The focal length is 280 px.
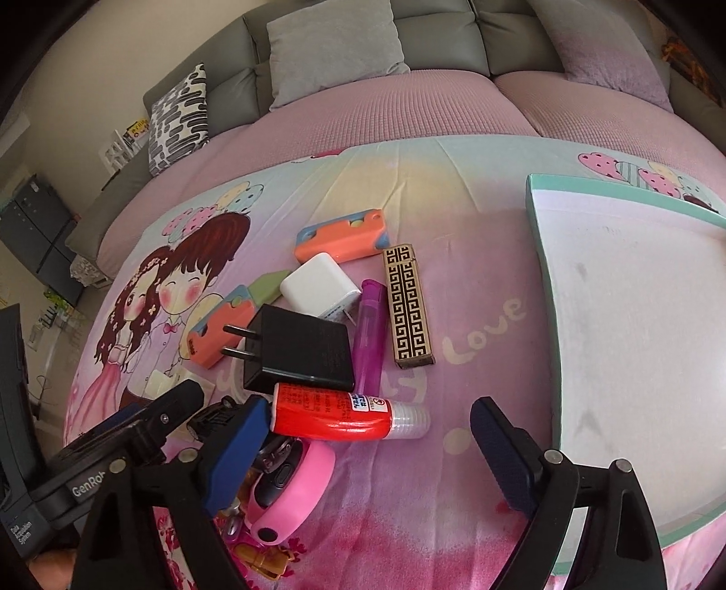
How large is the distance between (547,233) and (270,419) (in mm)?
201

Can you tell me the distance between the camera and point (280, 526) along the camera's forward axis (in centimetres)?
8.7

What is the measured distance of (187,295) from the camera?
0.249 m

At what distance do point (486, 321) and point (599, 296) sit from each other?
0.079 metres

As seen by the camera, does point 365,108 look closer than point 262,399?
No

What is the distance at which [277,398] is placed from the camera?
106 mm

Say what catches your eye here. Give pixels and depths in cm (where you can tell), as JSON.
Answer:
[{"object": "purple tube", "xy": [370, 336], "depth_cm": 15.5}, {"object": "empty teal-rimmed tray", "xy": [540, 236], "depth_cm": 12.8}, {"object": "clear cap", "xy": [409, 420]}, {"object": "black plug adapter", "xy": [295, 350], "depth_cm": 12.8}, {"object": "pink rounded gadget", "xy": [291, 486], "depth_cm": 9.6}, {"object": "white charger cube", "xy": [318, 291], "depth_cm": 17.0}]

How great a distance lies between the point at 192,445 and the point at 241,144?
0.632 m

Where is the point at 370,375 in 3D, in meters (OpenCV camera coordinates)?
(0.001, 0.029, 0.145)

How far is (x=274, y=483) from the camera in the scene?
10.5cm

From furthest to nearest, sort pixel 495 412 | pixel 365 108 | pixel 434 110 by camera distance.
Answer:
pixel 365 108 → pixel 434 110 → pixel 495 412

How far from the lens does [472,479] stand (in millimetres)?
113

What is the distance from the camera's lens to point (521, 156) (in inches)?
8.37

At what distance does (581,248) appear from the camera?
145 mm

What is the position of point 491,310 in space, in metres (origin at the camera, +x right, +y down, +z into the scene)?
(0.072, -0.006, 0.152)

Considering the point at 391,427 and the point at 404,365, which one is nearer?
the point at 391,427

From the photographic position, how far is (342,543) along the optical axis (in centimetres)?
11.2

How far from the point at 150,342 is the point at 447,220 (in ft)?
1.047
